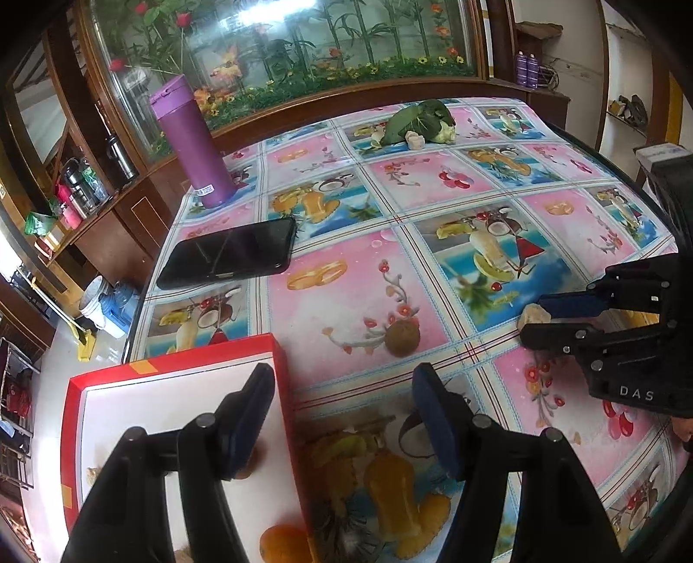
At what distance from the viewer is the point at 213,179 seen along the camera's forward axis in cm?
34.1

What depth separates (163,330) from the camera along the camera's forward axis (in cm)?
22.8

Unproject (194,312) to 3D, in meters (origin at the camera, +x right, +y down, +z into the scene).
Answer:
(-0.150, 0.014, 0.240)

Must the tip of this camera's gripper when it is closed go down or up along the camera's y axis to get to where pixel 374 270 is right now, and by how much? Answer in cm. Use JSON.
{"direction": "up", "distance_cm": 5.8}

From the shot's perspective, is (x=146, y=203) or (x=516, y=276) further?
(x=146, y=203)

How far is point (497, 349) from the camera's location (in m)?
0.158

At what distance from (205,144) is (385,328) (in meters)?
0.357

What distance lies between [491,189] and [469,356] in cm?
21.6

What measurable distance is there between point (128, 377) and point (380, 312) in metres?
0.232

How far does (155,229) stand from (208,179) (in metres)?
1.130

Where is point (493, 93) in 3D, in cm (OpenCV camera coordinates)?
(79.7, -108.7, 92.2)

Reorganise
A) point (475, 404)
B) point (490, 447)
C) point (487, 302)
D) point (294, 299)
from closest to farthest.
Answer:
point (490, 447) → point (475, 404) → point (487, 302) → point (294, 299)

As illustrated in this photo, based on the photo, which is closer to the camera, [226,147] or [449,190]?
[449,190]

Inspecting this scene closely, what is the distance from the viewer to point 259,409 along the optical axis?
95mm

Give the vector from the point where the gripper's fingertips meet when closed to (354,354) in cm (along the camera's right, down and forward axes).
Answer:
(0.8, 0.4, 5.0)

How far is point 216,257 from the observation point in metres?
0.261

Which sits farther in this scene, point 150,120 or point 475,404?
point 150,120

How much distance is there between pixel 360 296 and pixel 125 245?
1460 mm

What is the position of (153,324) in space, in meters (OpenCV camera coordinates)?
(-0.202, 0.028, 0.232)

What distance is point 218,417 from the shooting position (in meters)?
0.076

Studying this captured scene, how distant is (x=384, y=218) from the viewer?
260mm

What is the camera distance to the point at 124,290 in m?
1.103

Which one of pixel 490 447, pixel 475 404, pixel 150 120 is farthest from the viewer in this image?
pixel 150 120

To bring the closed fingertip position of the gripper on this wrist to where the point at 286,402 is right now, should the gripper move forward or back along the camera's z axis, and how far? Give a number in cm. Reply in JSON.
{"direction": "forward", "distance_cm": 2.3}

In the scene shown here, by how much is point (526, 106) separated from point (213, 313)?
0.742m

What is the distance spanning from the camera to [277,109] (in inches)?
36.19

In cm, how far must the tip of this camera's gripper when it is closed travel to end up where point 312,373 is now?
5.5
